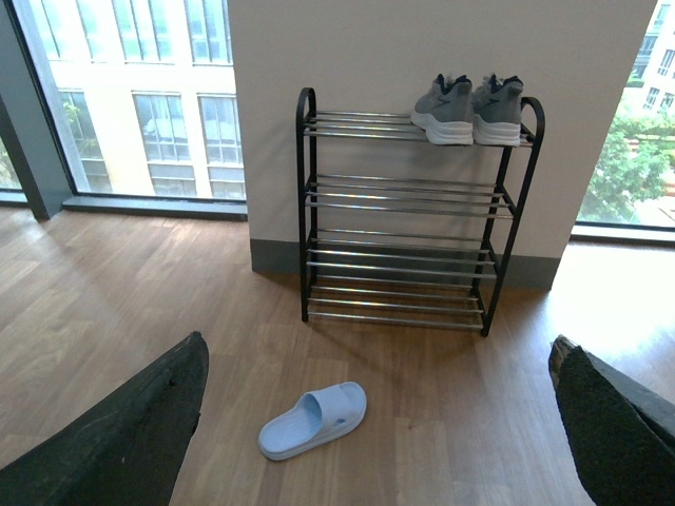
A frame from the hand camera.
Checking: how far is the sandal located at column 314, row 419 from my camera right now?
79.0 centimeters
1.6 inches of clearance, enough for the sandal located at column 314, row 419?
No
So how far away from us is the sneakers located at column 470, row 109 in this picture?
72.9 centimeters
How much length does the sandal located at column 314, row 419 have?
22.2 centimeters
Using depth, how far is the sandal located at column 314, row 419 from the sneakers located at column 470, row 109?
62.8 centimeters
